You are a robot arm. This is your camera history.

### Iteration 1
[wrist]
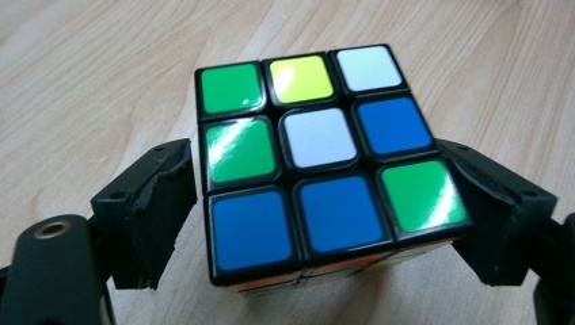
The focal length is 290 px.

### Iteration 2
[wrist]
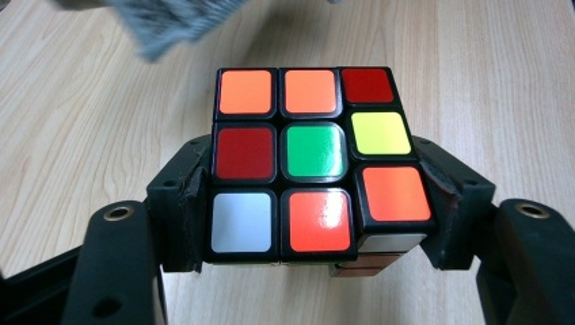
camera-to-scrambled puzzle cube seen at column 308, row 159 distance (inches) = 3.4

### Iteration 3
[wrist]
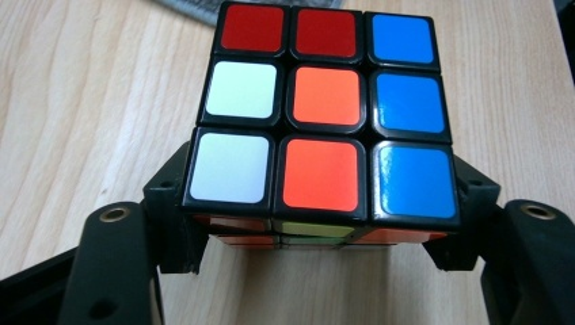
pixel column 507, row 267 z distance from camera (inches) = 2.4
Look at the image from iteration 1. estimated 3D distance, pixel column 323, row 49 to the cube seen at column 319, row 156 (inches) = 4.3
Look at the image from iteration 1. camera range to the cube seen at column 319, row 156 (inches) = 2.7

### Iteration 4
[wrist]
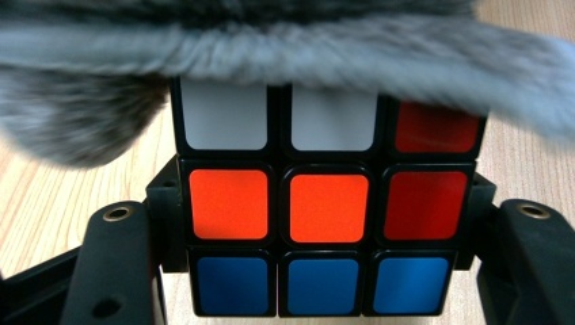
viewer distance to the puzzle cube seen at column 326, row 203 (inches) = 2.5
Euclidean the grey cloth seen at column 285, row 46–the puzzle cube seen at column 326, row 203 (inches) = 1.3
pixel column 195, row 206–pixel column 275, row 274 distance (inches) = 1.0
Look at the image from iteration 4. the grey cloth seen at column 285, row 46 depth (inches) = 2.3
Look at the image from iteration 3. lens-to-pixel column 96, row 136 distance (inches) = 4.8
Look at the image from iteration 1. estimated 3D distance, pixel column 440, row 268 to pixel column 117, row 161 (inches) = 5.5
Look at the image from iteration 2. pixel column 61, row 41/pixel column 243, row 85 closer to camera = pixel column 243, row 85
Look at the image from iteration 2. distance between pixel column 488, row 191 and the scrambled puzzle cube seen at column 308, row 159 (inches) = 1.8
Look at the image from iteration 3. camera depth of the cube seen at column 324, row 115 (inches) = 2.6
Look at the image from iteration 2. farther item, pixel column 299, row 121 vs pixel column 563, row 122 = pixel column 563, row 122
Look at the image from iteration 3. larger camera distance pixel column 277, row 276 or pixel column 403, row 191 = pixel column 277, row 276
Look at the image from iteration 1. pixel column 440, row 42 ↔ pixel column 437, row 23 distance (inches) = 0.6
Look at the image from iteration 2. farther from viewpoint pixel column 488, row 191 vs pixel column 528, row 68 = pixel column 528, row 68
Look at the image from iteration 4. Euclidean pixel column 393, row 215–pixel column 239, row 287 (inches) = 1.6
